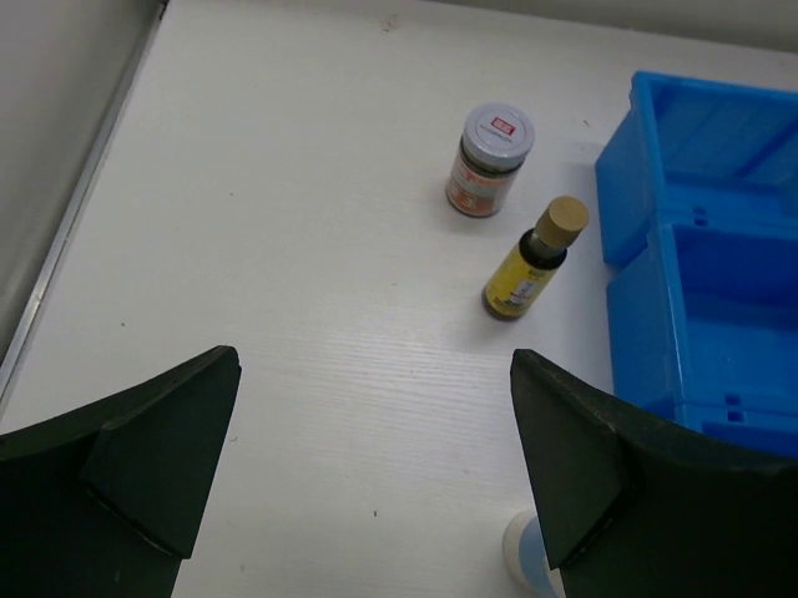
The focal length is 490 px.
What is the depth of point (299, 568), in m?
0.364
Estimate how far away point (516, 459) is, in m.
0.407
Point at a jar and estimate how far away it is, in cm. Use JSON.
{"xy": [496, 140], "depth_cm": 41.5}
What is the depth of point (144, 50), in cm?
57.3
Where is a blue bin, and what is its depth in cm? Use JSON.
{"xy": [705, 150], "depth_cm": 50.4}
